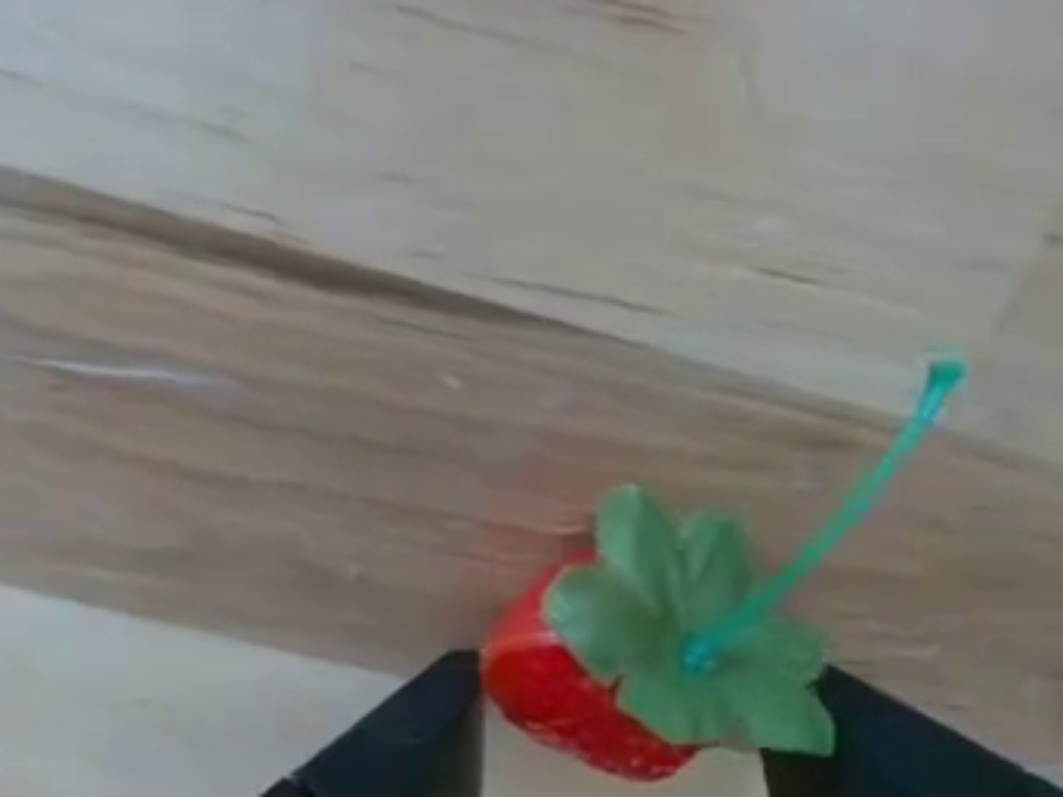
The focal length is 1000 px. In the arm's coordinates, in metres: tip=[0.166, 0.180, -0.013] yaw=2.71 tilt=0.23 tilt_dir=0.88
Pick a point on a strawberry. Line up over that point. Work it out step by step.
Strawberry: pixel (601, 678)
Going straight down, the gripper lands at: (638, 681)
Gap right in the picture ≈ -0.005 m
Gap up in the picture ≈ 0.015 m
Picture right, in the arm's axes = (cos(yaw), sin(yaw)) = (cos(2.71), sin(2.71)) = (-0.908, 0.418)
Picture up, in the arm's axes = (-sin(yaw), cos(yaw)) = (-0.418, -0.908)
Move = gap right × picture right + gap up × picture up = -0.005 × (-0.908, 0.418) + 0.015 × (-0.418, -0.908) = (-0.002, -0.016) m
New position = tip + move = (0.166, 0.180) + (-0.002, -0.016) = (0.164, 0.164) m
Length of the move = √((-0.002)² + (-0.016)²) = 0.016 m
Lined up already (within 0.02 m)? 0.016 < 0.02, so yes
